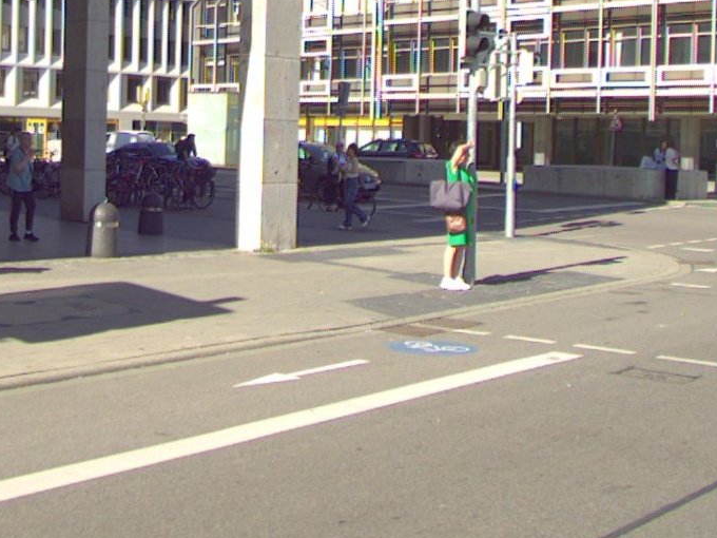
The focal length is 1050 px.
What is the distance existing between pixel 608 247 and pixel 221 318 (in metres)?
10.1

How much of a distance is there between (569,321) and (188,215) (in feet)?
40.1

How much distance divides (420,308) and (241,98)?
570 centimetres

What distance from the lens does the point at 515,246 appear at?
17451 millimetres

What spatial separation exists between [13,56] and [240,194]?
62.4 meters

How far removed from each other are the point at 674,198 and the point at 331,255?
18.4 m

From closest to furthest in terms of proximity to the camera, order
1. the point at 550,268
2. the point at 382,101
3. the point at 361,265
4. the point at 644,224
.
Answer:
the point at 361,265 < the point at 550,268 < the point at 644,224 < the point at 382,101

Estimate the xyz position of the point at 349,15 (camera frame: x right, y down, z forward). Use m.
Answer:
(-0.53, -15.05, 64.98)

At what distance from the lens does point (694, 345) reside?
9.34m

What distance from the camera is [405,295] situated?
11.6m

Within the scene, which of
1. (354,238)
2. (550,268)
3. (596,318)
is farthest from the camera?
(354,238)

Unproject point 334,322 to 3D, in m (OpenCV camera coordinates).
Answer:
(-0.24, 0.47, 9.91)

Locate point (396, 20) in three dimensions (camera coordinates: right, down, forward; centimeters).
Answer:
(211, -1342, 5976)

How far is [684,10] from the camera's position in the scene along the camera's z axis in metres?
50.7

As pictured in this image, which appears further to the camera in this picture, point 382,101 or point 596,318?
point 382,101

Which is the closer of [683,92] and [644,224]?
[644,224]

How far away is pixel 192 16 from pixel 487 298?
63.2 meters

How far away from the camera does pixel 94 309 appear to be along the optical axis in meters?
9.40

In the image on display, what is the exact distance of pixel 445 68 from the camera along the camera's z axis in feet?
188

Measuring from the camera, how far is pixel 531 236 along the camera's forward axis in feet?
64.7

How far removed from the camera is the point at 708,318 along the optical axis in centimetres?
1097

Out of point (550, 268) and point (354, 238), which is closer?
point (550, 268)

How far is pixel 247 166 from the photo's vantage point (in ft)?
51.1
